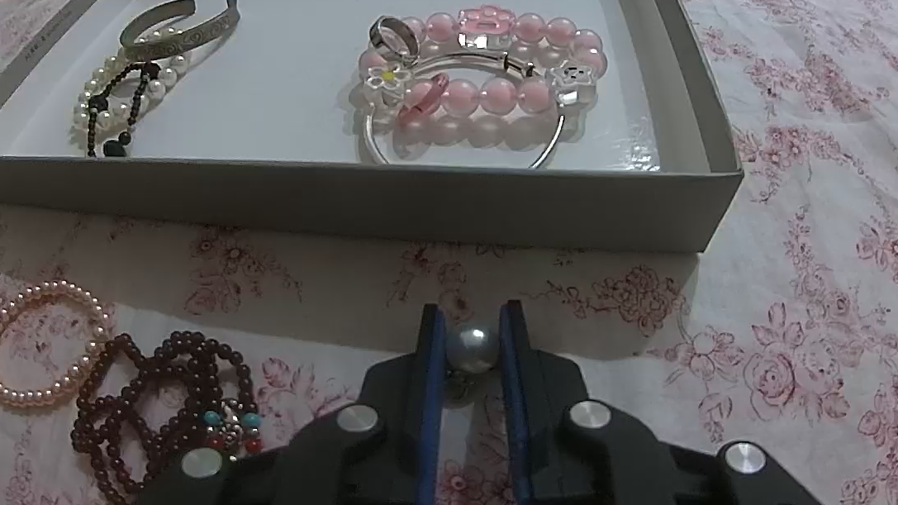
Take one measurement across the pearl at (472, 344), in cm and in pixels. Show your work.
True span ≈ 1.3 cm
Endpoints: (472, 321), (472, 374)
Apparent span = 374 - 321 = 53 px
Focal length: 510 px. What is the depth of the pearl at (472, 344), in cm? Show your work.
Distance from the camera = focal length × true span / apparent span = 510 × 1.3 / 53 = 12.5 cm
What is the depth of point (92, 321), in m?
0.13
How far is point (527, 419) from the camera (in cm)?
8.0
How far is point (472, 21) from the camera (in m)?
0.20
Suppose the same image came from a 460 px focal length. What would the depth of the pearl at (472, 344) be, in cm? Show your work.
Distance from the camera = focal length × true span / apparent span = 460 × 1.3 / 53 = 11.3 cm
